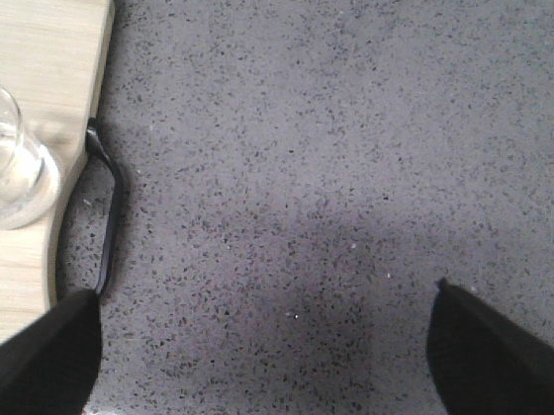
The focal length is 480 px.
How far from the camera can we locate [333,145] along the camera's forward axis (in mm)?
281

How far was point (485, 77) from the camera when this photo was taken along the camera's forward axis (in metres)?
0.312

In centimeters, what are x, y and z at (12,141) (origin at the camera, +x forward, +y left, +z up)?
(23.1, 12.6, 3.1)

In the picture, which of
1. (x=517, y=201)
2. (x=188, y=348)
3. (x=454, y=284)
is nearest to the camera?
(x=188, y=348)

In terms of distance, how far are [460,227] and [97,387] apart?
20.7 cm

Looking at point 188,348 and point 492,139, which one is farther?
point 492,139

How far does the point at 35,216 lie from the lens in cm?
22.4

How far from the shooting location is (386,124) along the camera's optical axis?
0.291 metres

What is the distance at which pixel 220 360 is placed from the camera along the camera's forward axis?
0.239 metres

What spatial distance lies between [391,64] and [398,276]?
0.437 ft

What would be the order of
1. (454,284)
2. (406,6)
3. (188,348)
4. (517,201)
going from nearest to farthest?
(188,348) < (454,284) < (517,201) < (406,6)

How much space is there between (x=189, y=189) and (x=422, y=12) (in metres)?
0.196

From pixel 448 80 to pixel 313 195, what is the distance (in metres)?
0.121

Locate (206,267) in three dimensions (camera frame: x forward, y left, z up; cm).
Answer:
(25.0, 3.6, -3.1)

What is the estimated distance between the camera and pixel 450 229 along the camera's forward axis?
278mm

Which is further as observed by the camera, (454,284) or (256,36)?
(256,36)

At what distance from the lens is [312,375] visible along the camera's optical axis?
0.244 m

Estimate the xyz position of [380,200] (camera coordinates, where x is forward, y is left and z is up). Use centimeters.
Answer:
(27.6, -5.9, 0.4)

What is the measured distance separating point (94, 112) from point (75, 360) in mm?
184

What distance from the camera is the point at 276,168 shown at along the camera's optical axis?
271mm

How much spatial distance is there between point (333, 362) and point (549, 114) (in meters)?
0.211

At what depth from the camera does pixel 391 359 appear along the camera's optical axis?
0.252 metres
